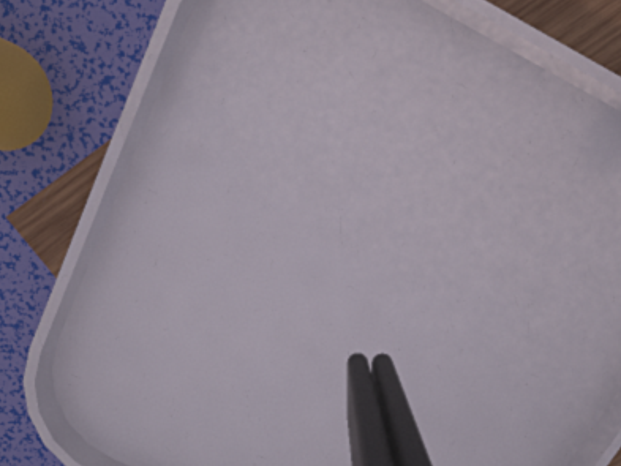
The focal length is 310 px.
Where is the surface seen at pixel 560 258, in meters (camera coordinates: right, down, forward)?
(0.114, 0.011, 0.142)

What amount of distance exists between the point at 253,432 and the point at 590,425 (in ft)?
0.547

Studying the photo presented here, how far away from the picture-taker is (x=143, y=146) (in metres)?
0.135

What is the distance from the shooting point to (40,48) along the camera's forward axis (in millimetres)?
133

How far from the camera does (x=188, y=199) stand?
139 mm

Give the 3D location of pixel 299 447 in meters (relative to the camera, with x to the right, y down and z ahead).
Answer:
(-0.005, 0.107, 0.161)

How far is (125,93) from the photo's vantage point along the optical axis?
13.6 centimetres

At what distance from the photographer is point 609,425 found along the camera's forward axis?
5.95 inches

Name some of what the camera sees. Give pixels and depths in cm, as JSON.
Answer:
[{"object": "tray", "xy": [370, 226], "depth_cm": 14.0}]

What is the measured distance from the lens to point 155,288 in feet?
0.481

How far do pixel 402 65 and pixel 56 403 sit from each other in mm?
224

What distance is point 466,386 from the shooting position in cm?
15.4

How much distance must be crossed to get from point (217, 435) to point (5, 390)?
110 millimetres

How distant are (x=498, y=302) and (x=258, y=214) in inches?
4.65

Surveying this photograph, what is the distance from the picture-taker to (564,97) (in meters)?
0.130
